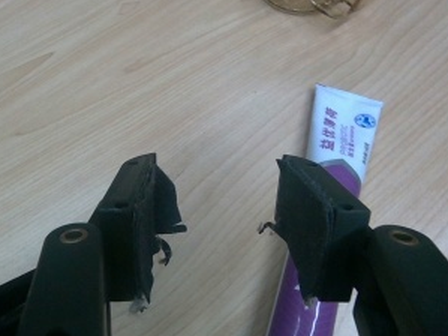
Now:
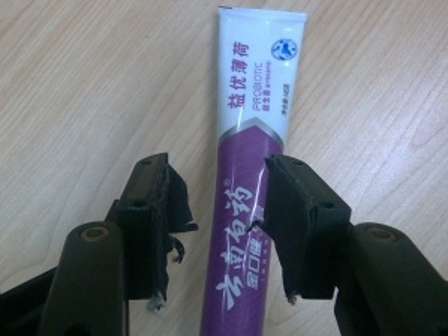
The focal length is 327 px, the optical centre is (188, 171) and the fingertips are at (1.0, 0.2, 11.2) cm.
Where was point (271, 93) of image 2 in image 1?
[355, 146]
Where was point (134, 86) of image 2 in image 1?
[237, 122]
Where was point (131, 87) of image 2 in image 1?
[234, 123]
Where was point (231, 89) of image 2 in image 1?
[323, 136]
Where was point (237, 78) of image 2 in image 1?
[328, 130]
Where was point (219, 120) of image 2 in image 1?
[309, 156]
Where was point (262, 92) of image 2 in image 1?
[348, 143]
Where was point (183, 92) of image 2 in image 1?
[277, 135]
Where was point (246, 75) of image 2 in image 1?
[335, 130]
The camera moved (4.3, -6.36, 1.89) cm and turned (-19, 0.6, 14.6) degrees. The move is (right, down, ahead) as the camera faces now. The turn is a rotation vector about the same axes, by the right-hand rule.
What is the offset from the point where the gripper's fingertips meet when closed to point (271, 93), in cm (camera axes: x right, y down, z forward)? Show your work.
In image 1: (355, 146)
Lens distortion: small
Without the rotation = (355, 146) rotated by (19, -0.6, -14.6) degrees = (341, -16)
Shift in y = -16 - 93 = -109 px
Pixels from centre = -16 - 171 = -187 px
Depth = (focal length × move down - pixels from centre × move ahead) / shift = (327 × (-6.36) - (-187) × 1.89) / (-109) = (-2079.72 - (-353.43)) / (-109) = -1726.29 / (-109) = 15.8 cm
Right of the camera = (x - centre x) × depth / focal length = (271 - 188) × 15.8 / 327 = 4.0 cm
Down from the camera = (y - centre y) × depth / focal length = (93 - 171) × 15.8 / 327 = -3.8 cm
Offset = (right, down, depth) - fingertips = (4.0, -3.8, 15.8) - (1.0, 0.2, 11.2) = (3.0, -4.0, 4.6) cm
Between the fingers? no
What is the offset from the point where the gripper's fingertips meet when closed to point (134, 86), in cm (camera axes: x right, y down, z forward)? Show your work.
In image 1: (237, 122)
Lens distortion: small
Without the rotation = (237, 122) rotated by (19, -0.6, -14.6) degrees = (209, -10)
Shift in y = -10 - 86 = -96 px
Pixels from centre = -10 - 171 = -181 px
Depth = (focal length × move down - pixels from centre × move ahead) / shift = (327 × (-6.36) - (-181) × 1.89) / (-96) = (-2079.72 - (-342.09)) / (-96) = -1737.63 / (-96) = 18.1 cm
Right of the camera = (x - centre x) × depth / focal length = (134 - 188) × 18.1 / 327 = -3.0 cm
Down from the camera = (y - centre y) × depth / focal length = (86 - 171) × 18.1 / 327 = -4.7 cm
Offset = (right, down, depth) - fingertips = (-3.0, -4.7, 18.1) - (1.0, 0.2, 11.2) = (-4.0, -4.9, 6.9) cm
Between the fingers? no
